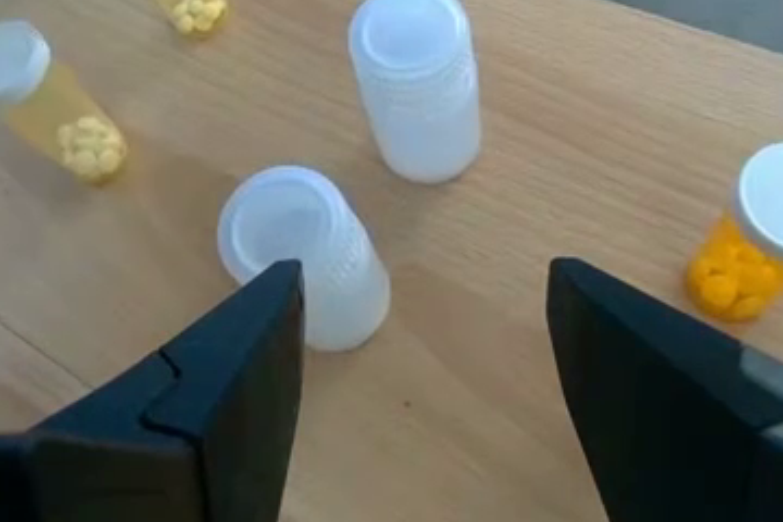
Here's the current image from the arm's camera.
Scanning the image from right to left, would you reach the orange bottle seen at (781, 218) after or before the gripper?
A. after
B. before
Answer:
B
Between the orange bottle seen at (781, 218) and the white bottle seen at (340, 279), which has the smaller pixel column number, counting from the image's left edge: the orange bottle seen at (781, 218) or the white bottle seen at (340, 279)?
A. the white bottle
B. the orange bottle
Answer:
A
